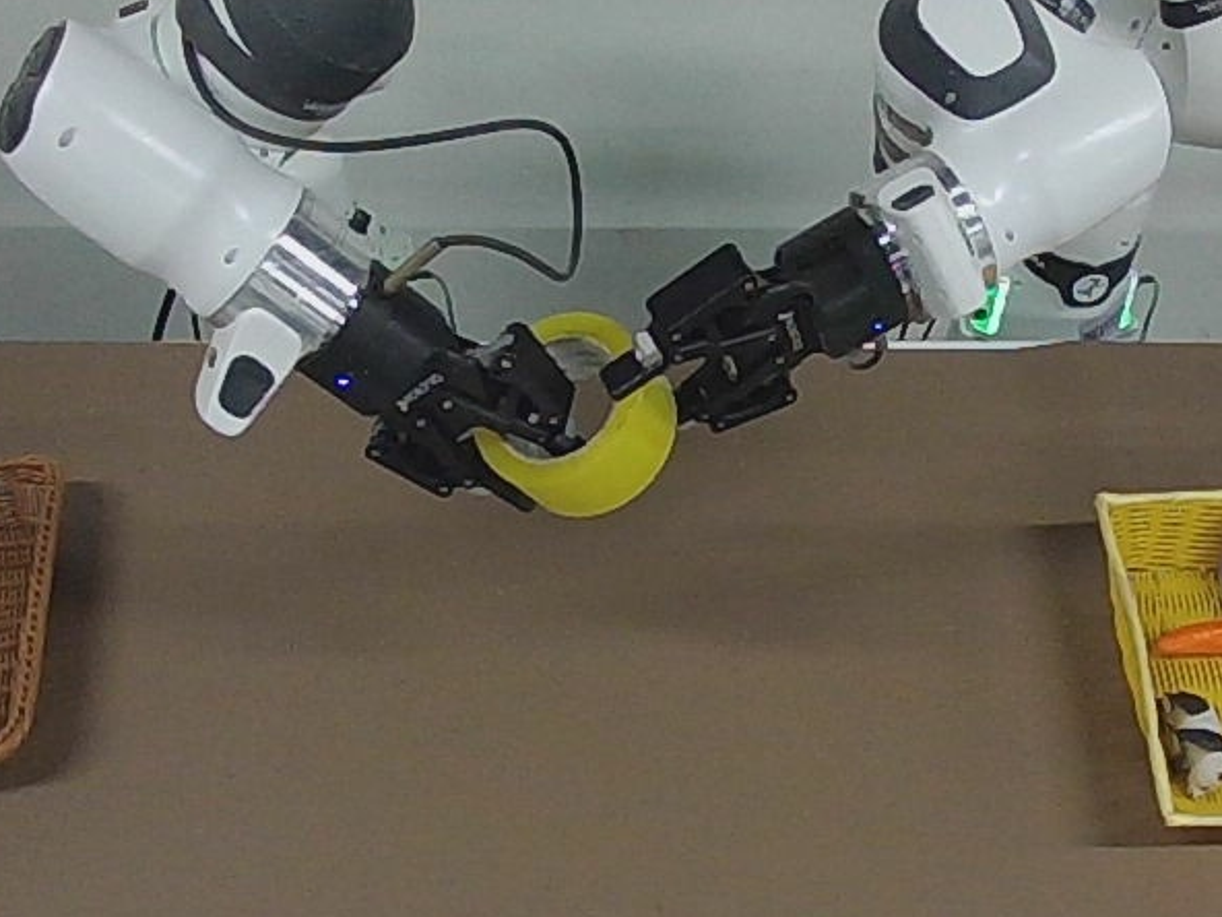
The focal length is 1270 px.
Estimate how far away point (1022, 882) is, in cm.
92.4
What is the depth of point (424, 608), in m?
1.061
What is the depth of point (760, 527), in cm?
111.6
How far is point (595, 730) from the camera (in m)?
0.994
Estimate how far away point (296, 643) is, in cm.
104.2
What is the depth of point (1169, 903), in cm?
91.7
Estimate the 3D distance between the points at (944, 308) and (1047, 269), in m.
0.709
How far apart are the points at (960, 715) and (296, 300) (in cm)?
61.2
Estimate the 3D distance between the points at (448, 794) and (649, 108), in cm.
114.2
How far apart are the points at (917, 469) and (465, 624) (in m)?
0.436
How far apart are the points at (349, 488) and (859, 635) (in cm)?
47.0
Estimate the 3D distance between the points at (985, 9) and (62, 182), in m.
0.488
